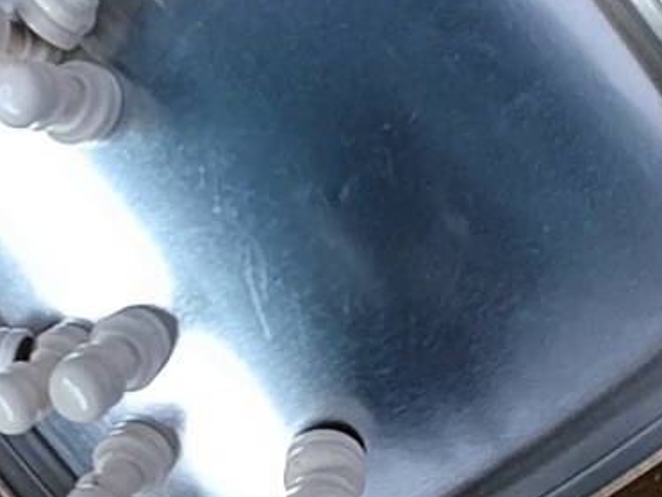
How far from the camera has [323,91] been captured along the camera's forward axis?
113 mm

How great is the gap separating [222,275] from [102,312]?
2.8 cm

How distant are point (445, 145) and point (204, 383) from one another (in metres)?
0.071

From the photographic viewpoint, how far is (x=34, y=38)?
9.9 cm

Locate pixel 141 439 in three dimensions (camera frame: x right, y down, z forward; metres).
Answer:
(-0.041, 0.042, 0.124)

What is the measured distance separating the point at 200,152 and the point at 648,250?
0.097 meters

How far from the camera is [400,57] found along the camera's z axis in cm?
11.2

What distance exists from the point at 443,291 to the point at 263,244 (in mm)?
38

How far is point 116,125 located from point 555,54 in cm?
8.8

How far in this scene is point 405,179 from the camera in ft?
0.385

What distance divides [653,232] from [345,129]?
71 mm

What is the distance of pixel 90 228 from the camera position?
0.390ft

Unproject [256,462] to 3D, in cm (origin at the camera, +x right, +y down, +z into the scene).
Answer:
(-1.7, 4.9, 13.1)

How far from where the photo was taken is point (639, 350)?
12.7 centimetres

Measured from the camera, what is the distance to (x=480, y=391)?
0.128 metres

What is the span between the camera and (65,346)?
11.4 cm

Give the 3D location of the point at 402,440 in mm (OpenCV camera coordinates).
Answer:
(16, 43, 130)

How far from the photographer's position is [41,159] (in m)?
0.115
